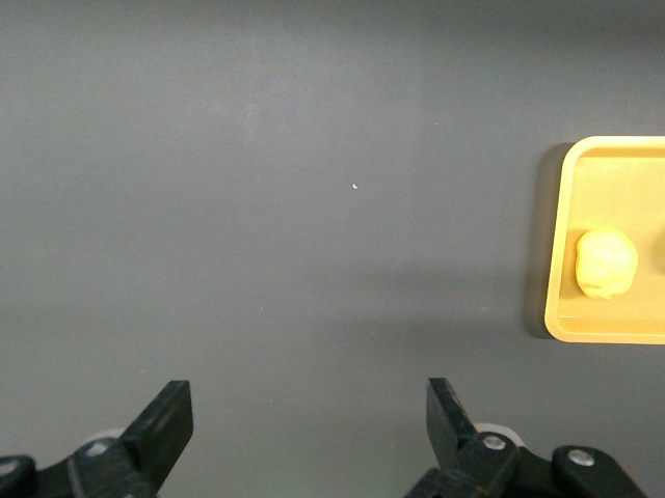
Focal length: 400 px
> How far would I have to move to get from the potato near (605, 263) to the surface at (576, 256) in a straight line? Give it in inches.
My estimate is 1.8 inches.
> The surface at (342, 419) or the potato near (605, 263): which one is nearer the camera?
Pretty sure it's the potato near (605, 263).
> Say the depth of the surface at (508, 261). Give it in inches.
About 21.1 inches.
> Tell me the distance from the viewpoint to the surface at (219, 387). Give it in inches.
Roughly 23.4 inches from the viewpoint.
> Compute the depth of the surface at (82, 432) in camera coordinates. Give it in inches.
It's roughly 24.4 inches from the lens.
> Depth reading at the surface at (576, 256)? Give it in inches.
20.6 inches.
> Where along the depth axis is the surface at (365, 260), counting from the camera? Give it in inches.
About 21.5 inches from the camera.
